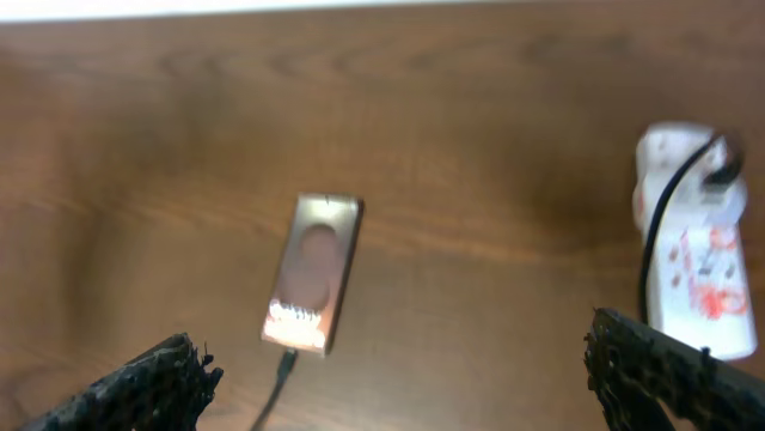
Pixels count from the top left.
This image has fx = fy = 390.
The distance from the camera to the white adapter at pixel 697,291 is 312 mm.
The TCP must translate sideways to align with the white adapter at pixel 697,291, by 258 mm right.
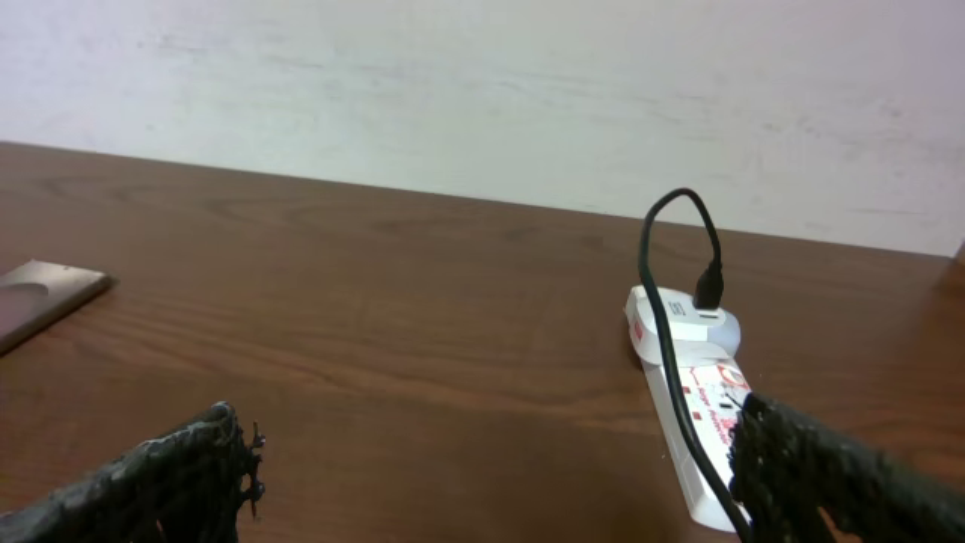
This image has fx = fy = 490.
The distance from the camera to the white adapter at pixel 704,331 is 332 mm.
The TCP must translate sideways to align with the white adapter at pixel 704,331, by 153 mm right.
